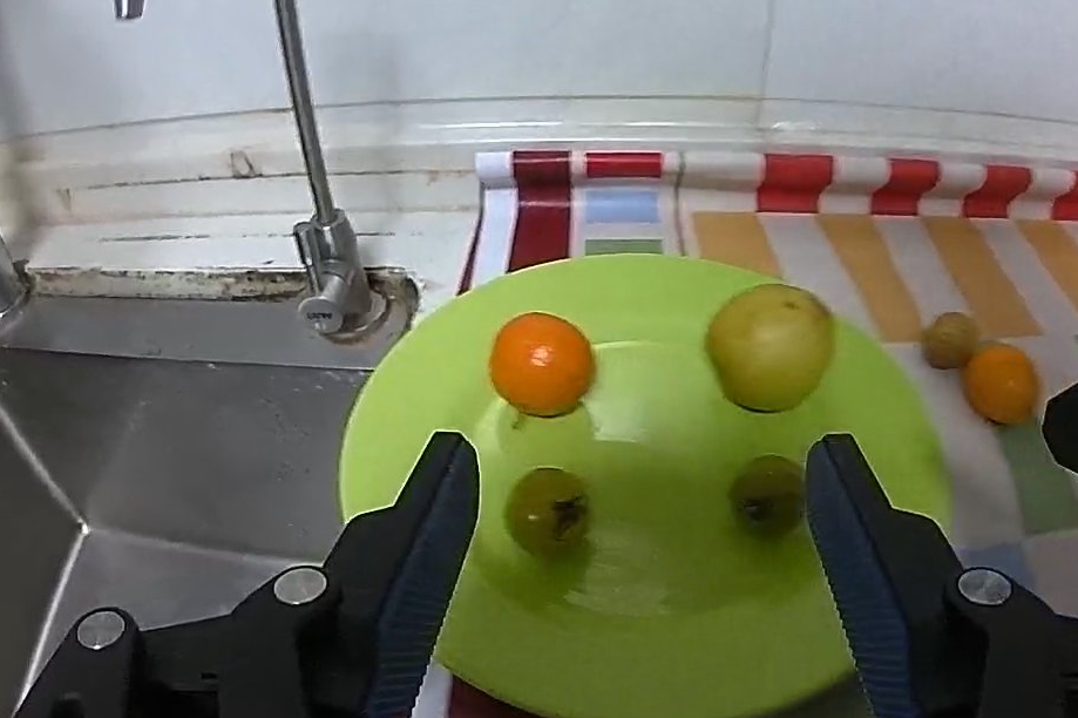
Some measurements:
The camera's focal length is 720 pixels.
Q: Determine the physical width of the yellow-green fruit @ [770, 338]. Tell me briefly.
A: Approximately 48 mm.
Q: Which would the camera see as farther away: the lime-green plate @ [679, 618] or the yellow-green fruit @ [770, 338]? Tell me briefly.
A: The yellow-green fruit sits farther back.
